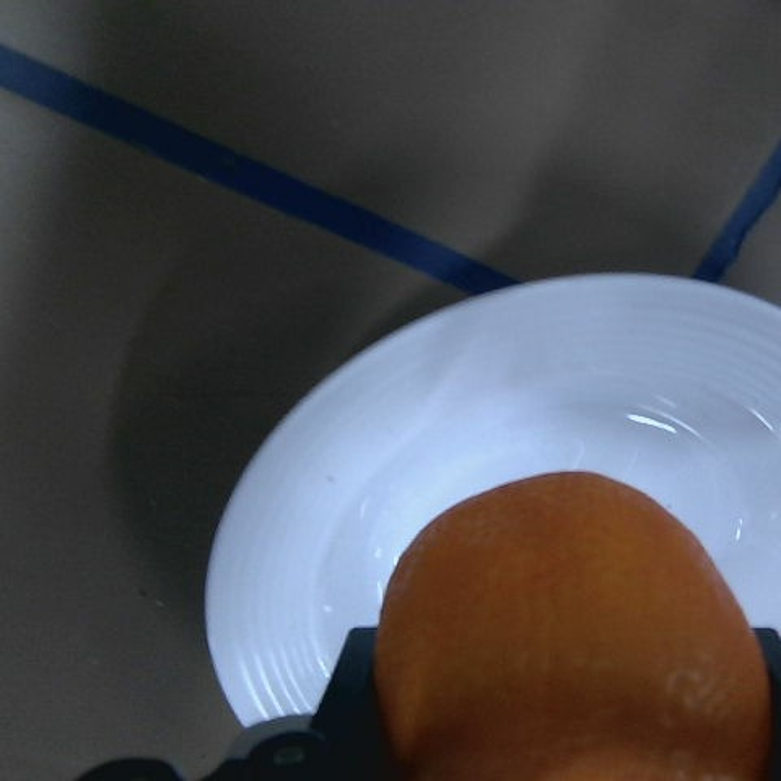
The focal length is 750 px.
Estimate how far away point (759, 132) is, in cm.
21.7
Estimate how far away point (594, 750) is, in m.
0.118
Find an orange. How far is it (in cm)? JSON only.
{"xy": [565, 638], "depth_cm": 12.5}
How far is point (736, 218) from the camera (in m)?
0.227
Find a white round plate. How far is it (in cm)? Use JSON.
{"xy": [684, 389], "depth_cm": 22.3}
